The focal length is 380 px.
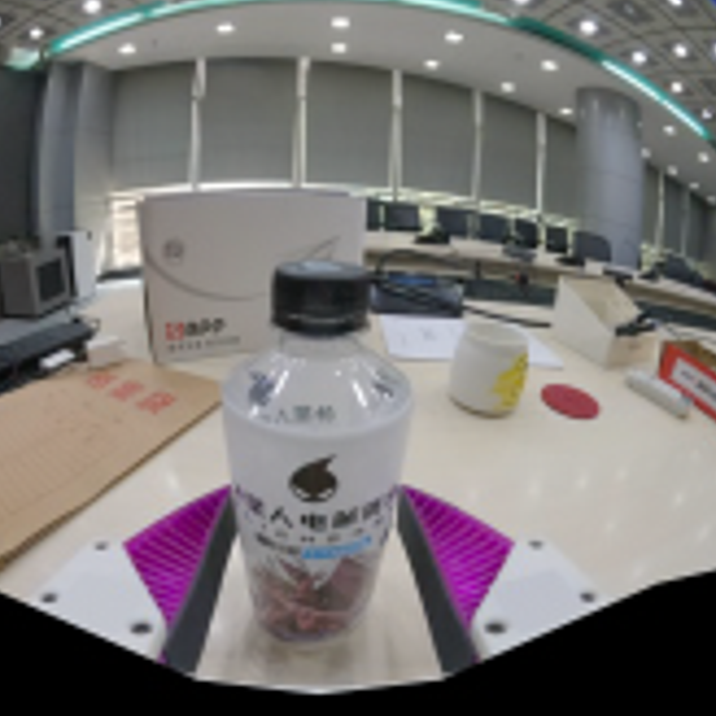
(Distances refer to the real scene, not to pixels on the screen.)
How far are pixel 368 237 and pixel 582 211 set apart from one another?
3628 mm

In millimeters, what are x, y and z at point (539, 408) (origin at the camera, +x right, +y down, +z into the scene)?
(227, 63, 435)

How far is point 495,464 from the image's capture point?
1.084 ft

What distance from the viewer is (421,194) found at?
5.20 metres

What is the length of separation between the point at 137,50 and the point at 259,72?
176.0 centimetres

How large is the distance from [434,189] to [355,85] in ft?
6.37

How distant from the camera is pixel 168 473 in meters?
0.28

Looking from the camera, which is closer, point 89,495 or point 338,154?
point 89,495

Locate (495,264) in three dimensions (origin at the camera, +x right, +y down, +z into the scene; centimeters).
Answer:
(73.8, -48.9, 189.2)

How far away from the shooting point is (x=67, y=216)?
3.17 m

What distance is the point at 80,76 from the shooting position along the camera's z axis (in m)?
2.52

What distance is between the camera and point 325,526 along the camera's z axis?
4.61 inches

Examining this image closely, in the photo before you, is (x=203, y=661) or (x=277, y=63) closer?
(x=203, y=661)

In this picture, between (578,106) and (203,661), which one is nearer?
(203,661)

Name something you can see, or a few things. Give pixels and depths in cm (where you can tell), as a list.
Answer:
- brown cardboard sheet [58,451]: 26.6 cm
- pale table [595,495]: 28.3 cm
- water bottle [312,473]
- white cup [491,364]: 38.7 cm

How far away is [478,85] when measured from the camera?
175.59 inches

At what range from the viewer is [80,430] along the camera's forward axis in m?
0.30

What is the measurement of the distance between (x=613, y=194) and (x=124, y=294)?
4.98 m
